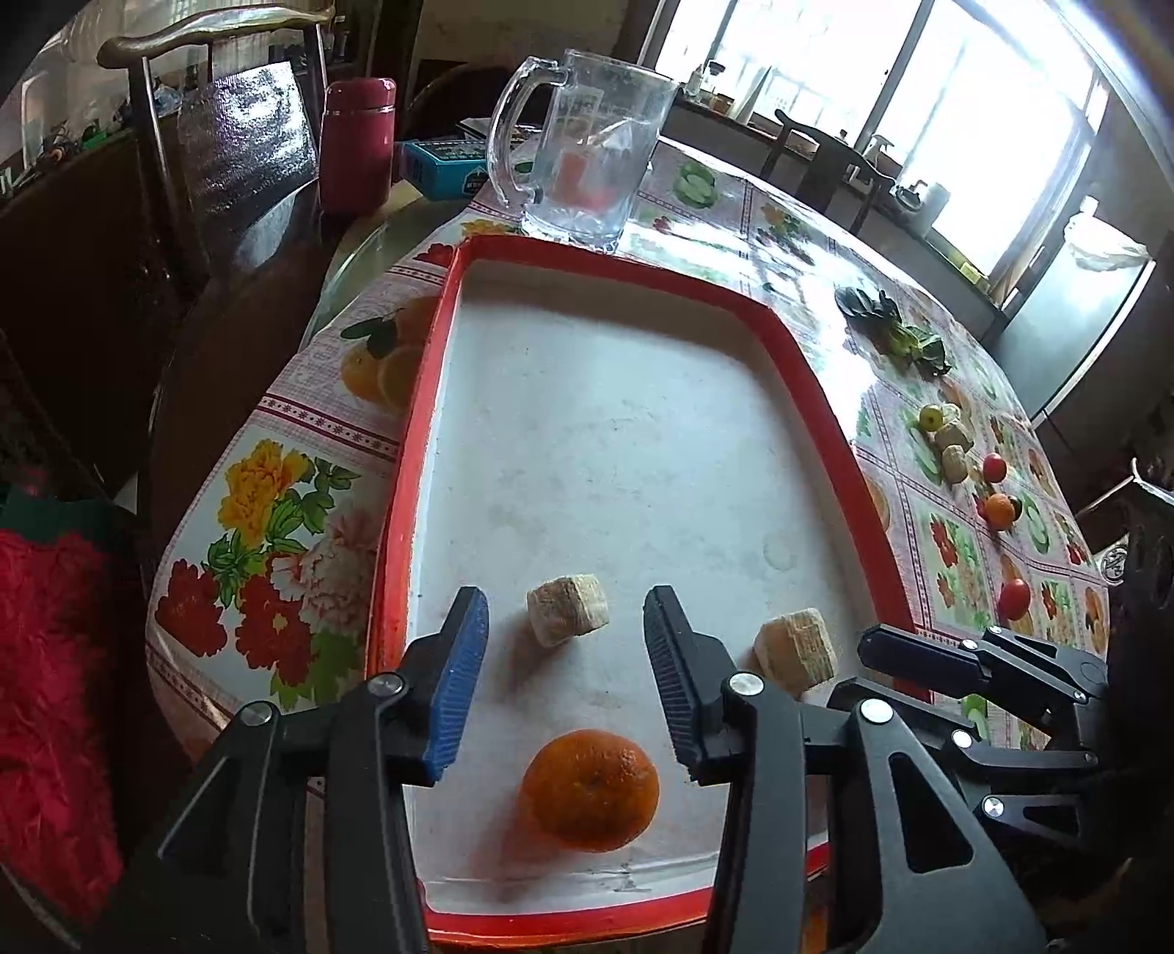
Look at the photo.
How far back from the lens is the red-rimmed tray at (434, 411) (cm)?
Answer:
16.8 cm.
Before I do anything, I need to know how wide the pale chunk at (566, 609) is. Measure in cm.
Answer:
2.4 cm.
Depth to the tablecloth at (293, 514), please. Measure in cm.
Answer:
14.5 cm.
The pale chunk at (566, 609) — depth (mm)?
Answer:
126 mm.
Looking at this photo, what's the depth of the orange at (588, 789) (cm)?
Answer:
9.2 cm.
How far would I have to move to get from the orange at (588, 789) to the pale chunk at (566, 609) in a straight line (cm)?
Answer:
5.2 cm.
